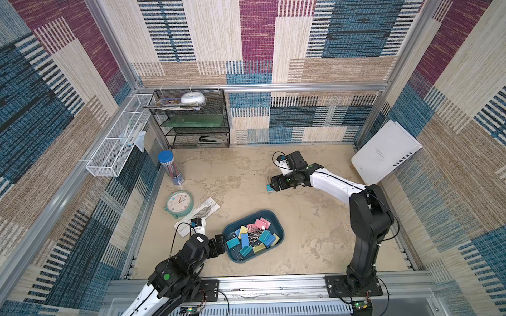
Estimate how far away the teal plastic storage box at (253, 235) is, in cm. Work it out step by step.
Physical size: about 16.2 cm
Endpoints: (246, 216), (260, 254)
Apparent size = sqrt((260 - 246)^2 + (254 - 216)^2) = 40 px
Focal length: about 200 px
Distance from the camera = focal length * physical size / apparent size = 200 * 16.2 / 40 = 81.0 cm
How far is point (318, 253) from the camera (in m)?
0.837
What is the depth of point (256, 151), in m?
1.198
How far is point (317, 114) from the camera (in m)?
1.116
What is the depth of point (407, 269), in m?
0.803
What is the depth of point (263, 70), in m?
0.911
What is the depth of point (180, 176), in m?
1.027
